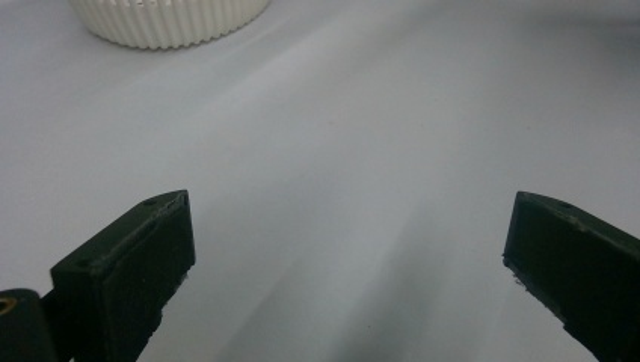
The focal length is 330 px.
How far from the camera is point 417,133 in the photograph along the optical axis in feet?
0.635

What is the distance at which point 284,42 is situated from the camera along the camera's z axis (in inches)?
9.44

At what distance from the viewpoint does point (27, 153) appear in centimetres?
16.5

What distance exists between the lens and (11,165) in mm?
160

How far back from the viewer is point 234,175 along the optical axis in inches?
6.53

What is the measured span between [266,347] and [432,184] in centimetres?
11.1

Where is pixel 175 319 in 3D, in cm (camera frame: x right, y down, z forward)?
(-5.5, 5.3, 12.4)

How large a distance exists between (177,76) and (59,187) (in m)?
0.095

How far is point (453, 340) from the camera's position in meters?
0.127

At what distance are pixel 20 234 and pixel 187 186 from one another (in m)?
0.070

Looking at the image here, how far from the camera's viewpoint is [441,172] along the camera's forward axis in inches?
6.97

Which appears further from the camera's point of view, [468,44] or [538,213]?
[468,44]

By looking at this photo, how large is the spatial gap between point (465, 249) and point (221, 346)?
0.112 meters

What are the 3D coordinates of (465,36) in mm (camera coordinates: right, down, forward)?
(118, -117, 264)

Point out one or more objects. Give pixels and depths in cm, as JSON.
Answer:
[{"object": "basket", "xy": [169, 23], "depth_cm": 20.5}]

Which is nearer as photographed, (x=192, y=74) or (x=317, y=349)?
(x=317, y=349)

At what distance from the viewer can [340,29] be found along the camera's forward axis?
257 millimetres

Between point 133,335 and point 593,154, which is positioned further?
point 593,154
